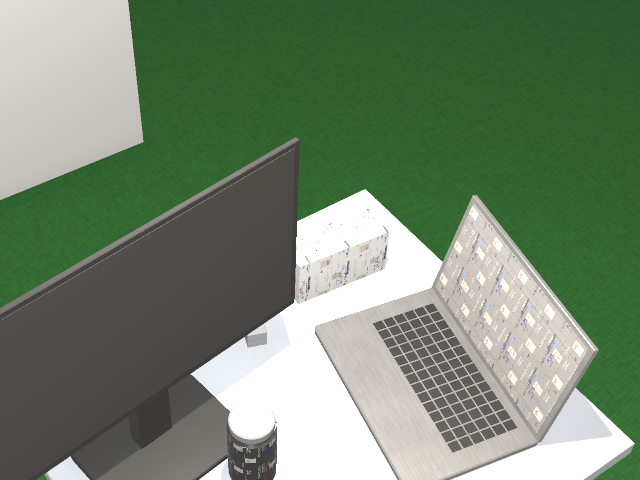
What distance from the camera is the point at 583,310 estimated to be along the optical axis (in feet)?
8.953

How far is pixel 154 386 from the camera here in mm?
1420

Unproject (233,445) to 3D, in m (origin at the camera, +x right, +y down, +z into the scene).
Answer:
(-0.117, 0.278, 1.411)

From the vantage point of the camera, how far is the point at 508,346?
1.581m

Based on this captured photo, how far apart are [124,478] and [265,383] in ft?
0.861

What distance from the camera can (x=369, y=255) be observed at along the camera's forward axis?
1737 mm

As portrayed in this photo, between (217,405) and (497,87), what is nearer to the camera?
(217,405)

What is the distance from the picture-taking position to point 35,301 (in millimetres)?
1149

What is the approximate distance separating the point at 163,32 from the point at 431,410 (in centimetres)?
227.4

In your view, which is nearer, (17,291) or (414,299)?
(414,299)

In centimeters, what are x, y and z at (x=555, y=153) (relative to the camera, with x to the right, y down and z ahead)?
(71.3, -26.2, 316.1)

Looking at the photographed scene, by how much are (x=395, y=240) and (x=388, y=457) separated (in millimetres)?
451

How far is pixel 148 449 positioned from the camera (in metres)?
1.510

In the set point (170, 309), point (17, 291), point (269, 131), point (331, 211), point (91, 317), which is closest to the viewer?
point (91, 317)

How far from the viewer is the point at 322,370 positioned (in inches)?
64.30

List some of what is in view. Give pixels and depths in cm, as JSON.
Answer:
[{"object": "jar", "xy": [252, 441], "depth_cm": 139.2}, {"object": "box", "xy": [339, 254], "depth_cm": 169.1}]

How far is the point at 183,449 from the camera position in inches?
59.55

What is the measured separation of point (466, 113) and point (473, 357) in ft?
5.724
